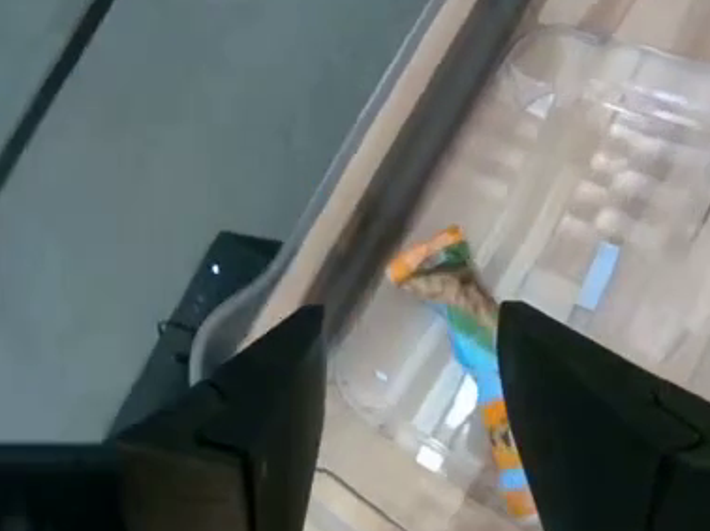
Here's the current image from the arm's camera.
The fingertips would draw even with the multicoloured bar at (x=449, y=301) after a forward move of 14.4 centimetres.
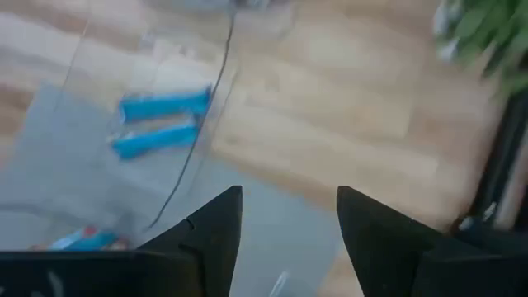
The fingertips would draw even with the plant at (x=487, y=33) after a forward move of 18.7 centimetres.
